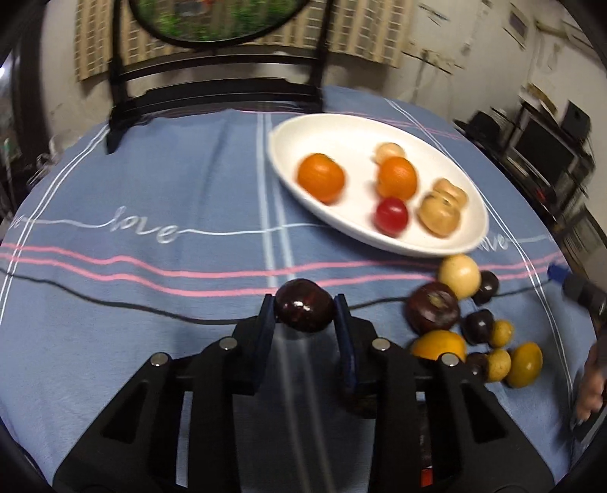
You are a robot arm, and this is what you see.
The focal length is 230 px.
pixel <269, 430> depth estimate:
0.09 metres.
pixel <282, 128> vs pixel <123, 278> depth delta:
0.11 metres.
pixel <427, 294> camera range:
0.14 metres.
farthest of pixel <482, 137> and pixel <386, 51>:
Pixel <482, 137>.
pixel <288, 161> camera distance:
0.22 metres.
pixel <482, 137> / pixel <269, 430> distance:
1.33 metres.
